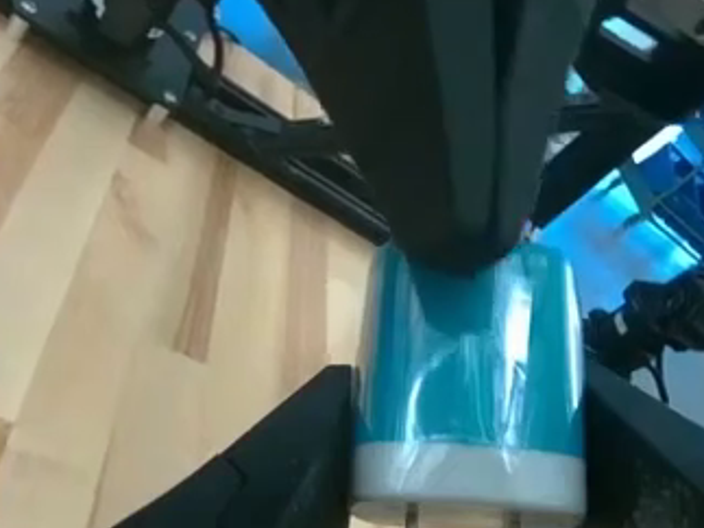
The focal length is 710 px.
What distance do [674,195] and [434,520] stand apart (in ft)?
14.742

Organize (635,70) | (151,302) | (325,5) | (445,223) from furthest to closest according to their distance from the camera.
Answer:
(151,302) → (635,70) → (325,5) → (445,223)

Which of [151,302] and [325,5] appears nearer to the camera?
[325,5]

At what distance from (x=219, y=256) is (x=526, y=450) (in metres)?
0.429

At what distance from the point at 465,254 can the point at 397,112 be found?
19 mm

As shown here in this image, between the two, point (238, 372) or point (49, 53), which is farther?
point (49, 53)

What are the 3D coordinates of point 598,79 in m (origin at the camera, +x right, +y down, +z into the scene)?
(0.060, -0.045, 0.167)

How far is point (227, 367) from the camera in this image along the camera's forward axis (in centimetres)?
43.5

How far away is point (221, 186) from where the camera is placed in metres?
0.547

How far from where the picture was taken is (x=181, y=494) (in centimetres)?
6.7

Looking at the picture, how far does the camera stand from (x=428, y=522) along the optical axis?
0.291ft

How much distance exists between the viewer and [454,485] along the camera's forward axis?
0.257 ft

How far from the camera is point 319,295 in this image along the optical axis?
21.36 inches

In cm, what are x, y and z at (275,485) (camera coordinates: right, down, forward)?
(-0.7, 2.1, 6.8)

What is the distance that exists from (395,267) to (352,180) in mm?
564

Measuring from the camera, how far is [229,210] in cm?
53.7

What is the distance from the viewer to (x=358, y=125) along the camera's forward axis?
8.9 cm

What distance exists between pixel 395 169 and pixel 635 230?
4.368 meters

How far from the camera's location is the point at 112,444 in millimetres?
352

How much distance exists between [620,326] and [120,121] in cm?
56.2

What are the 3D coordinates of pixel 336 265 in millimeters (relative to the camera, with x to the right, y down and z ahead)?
(-12, 1, 586)

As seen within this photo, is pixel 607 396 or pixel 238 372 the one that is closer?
pixel 607 396

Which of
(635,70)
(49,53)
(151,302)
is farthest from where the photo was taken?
(49,53)
